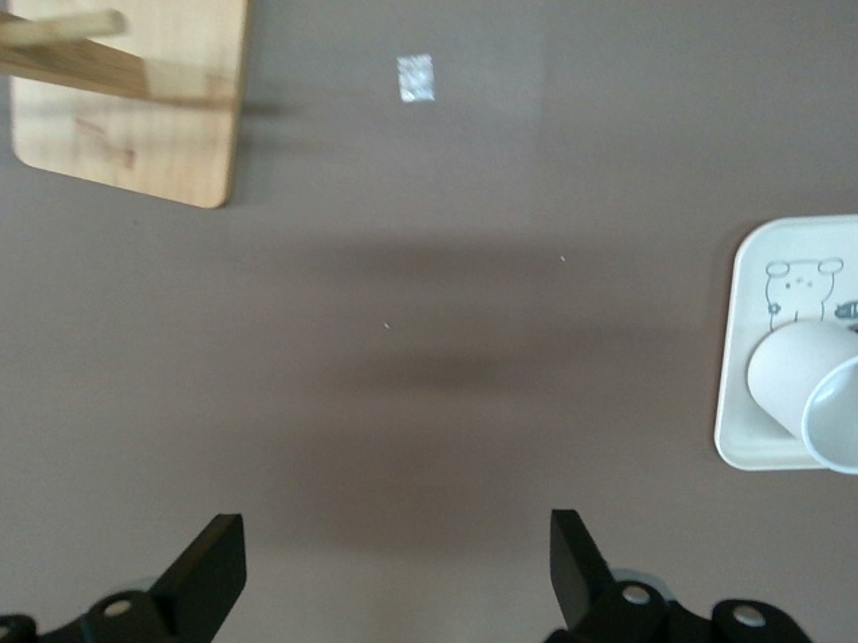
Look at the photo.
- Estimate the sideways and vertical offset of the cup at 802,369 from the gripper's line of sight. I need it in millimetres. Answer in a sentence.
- For a straight-on approach to the cup at 802,369, shift the end effector 271 mm right and 15 mm up.
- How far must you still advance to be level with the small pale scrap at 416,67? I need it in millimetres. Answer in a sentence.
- In the pointing direction, the distance still to close between the jaws and the small pale scrap at 416,67 is 228 mm.
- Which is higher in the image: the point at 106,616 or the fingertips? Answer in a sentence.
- In the image, the fingertips appear higher than the point at 106,616.
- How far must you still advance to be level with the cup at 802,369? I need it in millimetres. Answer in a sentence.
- In the gripper's forward direction, the gap from the tips to the cup at 802,369 measures 203 mm.
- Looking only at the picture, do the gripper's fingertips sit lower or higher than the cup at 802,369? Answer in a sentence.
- The gripper's fingertips are lower in the picture.
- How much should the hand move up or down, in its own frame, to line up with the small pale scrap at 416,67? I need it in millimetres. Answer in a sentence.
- To bring the jaws onto the small pale scrap at 416,67 vertically in the wrist view, the gripper should travel 230 mm up.
